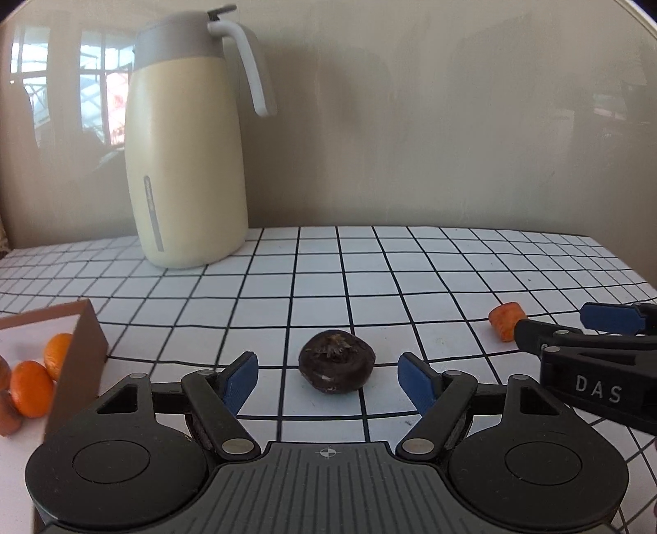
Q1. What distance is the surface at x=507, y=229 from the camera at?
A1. Maybe 40.9 centimetres.

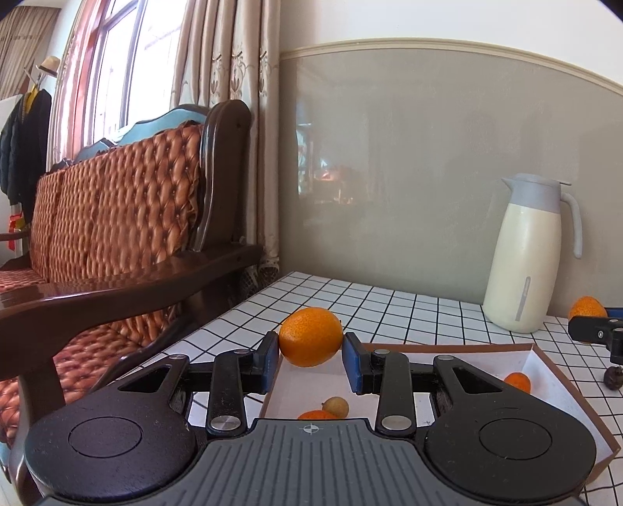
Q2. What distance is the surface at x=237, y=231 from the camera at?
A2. Maybe 69.3 centimetres.

